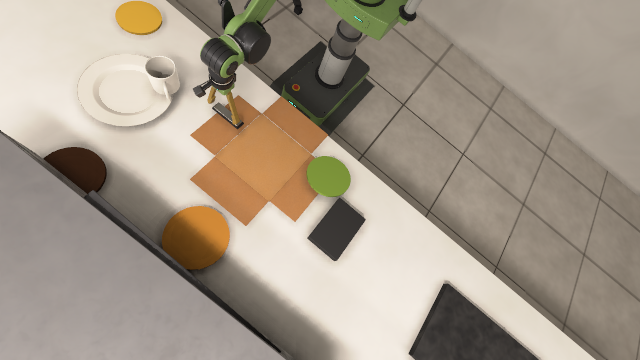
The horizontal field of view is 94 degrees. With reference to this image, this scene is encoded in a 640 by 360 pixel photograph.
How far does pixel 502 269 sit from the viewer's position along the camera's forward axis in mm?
2080

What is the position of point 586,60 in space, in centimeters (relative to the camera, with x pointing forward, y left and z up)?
(223.7, -198.3, 88.9)

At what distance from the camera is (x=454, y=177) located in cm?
223.8

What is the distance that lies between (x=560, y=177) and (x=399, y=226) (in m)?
2.247

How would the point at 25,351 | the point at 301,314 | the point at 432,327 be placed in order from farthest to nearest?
the point at 432,327 > the point at 301,314 > the point at 25,351

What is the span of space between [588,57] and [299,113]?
2.409m

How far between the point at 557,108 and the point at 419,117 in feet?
4.277

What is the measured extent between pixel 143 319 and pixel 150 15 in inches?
41.51

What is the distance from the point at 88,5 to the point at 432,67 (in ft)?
7.726

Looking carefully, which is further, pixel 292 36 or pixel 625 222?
pixel 625 222

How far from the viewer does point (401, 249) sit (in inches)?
42.36

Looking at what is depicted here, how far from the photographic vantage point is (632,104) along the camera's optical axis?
2257mm

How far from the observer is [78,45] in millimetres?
1019

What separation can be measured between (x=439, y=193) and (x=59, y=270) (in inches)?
81.56

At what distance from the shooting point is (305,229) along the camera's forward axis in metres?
1.010

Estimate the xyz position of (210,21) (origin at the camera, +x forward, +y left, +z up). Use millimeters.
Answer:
(2138, 779, 1127)

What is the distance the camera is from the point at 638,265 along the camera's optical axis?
2.422 m

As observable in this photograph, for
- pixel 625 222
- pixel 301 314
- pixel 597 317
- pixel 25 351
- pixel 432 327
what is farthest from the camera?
pixel 625 222

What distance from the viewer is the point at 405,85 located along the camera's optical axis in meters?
2.419

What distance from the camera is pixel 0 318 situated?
1.962ft

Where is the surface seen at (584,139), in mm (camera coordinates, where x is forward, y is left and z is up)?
(2640, -2322, 356)

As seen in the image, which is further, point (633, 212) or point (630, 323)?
point (633, 212)
